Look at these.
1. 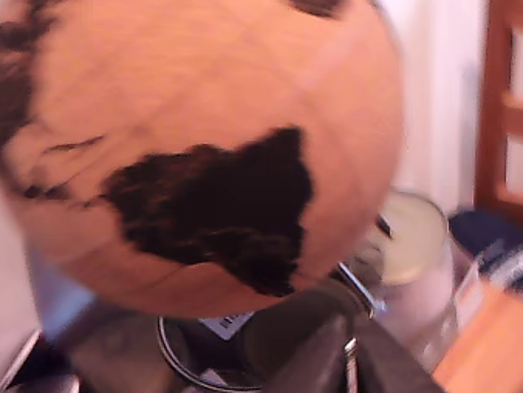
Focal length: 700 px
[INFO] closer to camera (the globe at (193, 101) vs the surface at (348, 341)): the surface at (348, 341)
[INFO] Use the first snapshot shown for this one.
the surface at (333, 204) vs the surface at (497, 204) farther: the surface at (497, 204)
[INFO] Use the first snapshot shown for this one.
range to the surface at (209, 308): 37.0 centimetres
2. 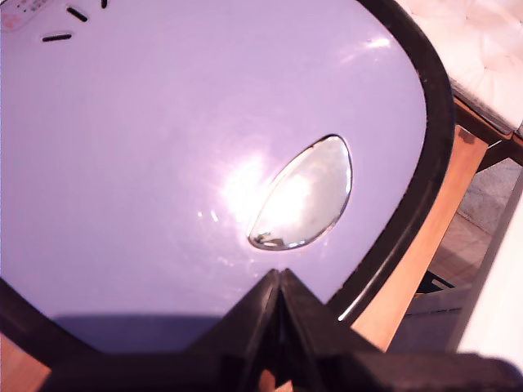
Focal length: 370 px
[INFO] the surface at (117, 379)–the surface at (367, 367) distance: 3.7 centimetres
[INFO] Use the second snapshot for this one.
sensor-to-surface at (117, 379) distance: 5.4 centimetres
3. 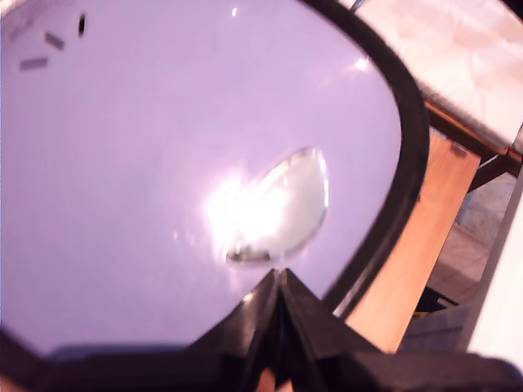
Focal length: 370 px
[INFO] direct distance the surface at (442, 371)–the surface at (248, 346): 4.2 centimetres
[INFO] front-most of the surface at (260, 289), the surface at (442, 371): the surface at (442, 371)
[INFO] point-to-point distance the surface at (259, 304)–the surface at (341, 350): 3.0 centimetres
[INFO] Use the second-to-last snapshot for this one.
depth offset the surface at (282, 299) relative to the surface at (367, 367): 5.8 centimetres
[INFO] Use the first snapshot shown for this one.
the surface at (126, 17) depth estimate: 30.8 centimetres
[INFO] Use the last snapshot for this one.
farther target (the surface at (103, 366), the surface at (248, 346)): the surface at (248, 346)
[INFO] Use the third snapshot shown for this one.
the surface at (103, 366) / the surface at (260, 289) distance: 6.1 centimetres
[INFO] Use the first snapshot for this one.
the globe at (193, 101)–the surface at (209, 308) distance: 12.0 centimetres
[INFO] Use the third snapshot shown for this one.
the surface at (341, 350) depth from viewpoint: 7.8 centimetres
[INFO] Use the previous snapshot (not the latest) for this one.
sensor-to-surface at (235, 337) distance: 8.6 centimetres
